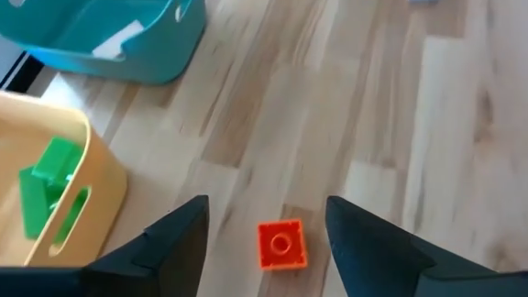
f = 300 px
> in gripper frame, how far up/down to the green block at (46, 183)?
47 millimeters down
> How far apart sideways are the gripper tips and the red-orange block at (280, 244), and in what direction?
15 millimeters to the right
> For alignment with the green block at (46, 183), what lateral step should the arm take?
176 millimeters to the left
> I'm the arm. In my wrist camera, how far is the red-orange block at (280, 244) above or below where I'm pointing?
72 millimeters down
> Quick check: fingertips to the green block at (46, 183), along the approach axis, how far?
about 126 millimeters
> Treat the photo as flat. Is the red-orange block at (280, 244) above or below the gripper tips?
below
